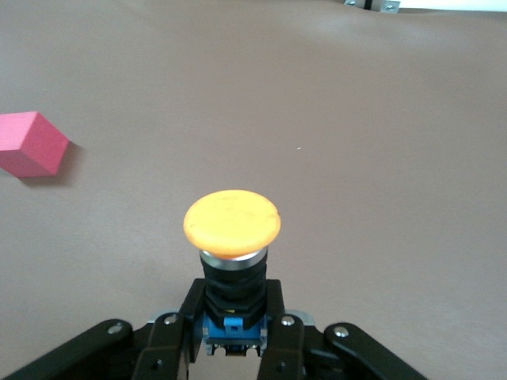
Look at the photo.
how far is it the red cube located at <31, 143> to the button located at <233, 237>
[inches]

14.6 in.

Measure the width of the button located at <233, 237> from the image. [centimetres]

3.7 cm.

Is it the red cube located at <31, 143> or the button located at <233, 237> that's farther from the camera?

The red cube.

